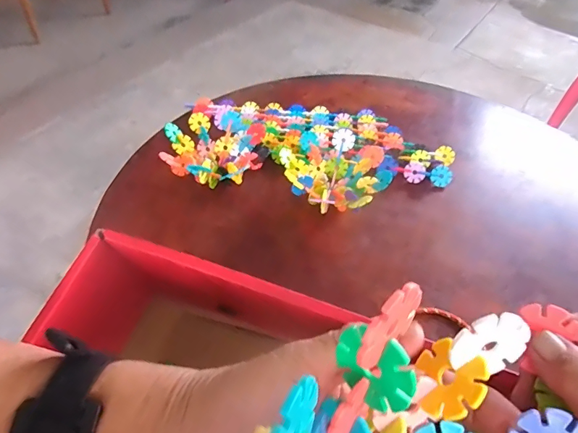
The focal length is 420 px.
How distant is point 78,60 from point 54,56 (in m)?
0.104

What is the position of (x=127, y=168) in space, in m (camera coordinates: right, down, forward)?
(-0.242, -0.072, 0.636)

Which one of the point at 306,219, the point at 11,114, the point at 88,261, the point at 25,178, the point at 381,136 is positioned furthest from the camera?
the point at 11,114

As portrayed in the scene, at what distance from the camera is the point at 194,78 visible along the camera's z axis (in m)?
1.736

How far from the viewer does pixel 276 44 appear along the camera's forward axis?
1928 millimetres

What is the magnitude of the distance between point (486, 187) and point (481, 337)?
0.536 metres

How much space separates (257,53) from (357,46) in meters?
0.448

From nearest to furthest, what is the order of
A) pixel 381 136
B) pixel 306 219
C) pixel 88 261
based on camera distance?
pixel 88 261, pixel 306 219, pixel 381 136

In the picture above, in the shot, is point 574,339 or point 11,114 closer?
point 574,339

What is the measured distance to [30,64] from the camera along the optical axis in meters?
1.706

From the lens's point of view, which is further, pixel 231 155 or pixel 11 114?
pixel 11 114

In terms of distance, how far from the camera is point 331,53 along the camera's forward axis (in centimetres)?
186.6

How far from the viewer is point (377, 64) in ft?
5.949

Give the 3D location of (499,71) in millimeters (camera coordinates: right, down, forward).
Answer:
(896, -618, 1801)

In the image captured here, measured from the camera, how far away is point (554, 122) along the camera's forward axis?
1406mm

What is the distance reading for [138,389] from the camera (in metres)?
0.193

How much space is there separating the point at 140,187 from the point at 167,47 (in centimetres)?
146.8

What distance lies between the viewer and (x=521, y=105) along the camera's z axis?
5.529ft

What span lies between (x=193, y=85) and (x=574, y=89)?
1.349 metres

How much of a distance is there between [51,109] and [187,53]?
0.604m

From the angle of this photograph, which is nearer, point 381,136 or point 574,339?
point 574,339

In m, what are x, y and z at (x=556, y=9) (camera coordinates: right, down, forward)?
(1.423, -1.103, 2.249)

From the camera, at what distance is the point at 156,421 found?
0.611ft
